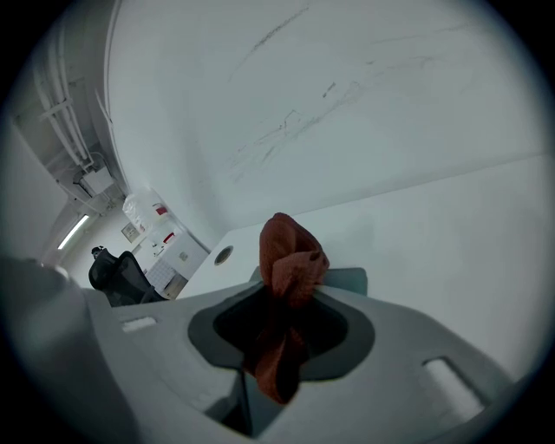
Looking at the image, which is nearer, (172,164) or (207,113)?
(207,113)

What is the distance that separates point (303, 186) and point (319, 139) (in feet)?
0.315

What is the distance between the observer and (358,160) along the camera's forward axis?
0.181 meters

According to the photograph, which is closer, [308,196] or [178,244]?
[308,196]

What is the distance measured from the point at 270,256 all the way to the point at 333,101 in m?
0.222

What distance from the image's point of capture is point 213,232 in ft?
2.173

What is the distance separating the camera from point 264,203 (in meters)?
0.339

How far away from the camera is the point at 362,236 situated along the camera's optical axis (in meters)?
0.156

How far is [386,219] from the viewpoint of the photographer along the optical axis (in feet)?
0.486

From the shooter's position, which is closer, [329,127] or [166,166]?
[329,127]

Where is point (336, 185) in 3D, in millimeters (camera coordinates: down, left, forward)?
(-63, -108, 224)

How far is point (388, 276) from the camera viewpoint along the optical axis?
3.99 inches

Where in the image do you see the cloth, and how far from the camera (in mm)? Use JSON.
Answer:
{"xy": [290, 261], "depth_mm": 95}

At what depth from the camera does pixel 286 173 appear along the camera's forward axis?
0.256m

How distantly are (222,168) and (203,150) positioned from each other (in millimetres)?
82

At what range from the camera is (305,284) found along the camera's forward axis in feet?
0.277

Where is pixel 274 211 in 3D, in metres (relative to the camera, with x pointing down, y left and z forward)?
(-0.022, 0.008, 0.340)

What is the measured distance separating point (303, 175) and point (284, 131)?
0.290 feet
